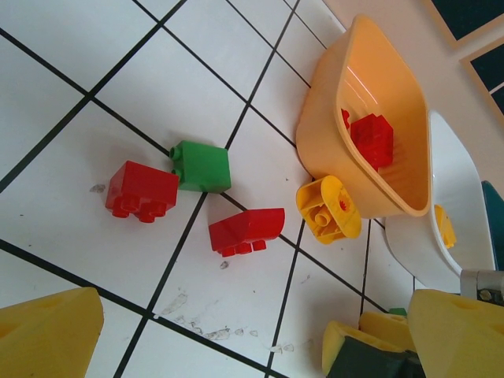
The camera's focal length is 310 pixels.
[request] Suppose the sloped red brick at (246, 231) and the yellow brick at (328, 209) trade spots. Would the sloped red brick at (246, 231) then be the one farther right in the image?
A. yes
B. no
[reply] A. yes
[request] To keep a tool well away from the yellow brick at (328, 209), on which side of the blocky red brick at (142, 189) should it wait, left or right in the image?
A. left
B. right
[reply] A. left
[request] Listing the sloped red brick at (246, 231) and the blocky red brick at (142, 189) by position from left to right, someone accidentally reversed the order. Which ended up first, the sloped red brick at (246, 231) or the blocky red brick at (142, 189)?
A. the sloped red brick
B. the blocky red brick
[reply] A. the sloped red brick
[request] Turn the image a quarter turn counterclockwise. Which of the sloped red brick at (246, 231) or the green brick at (201, 165) would then be further left?
A. the sloped red brick
B. the green brick
[reply] B. the green brick
[request] In the OpenGL convention, where the camera looks down the negative z axis, which object has a z value nearer to zero, the blocky red brick at (142, 189) or the yellow brick at (328, 209)?
A. the yellow brick
B. the blocky red brick
[reply] B. the blocky red brick
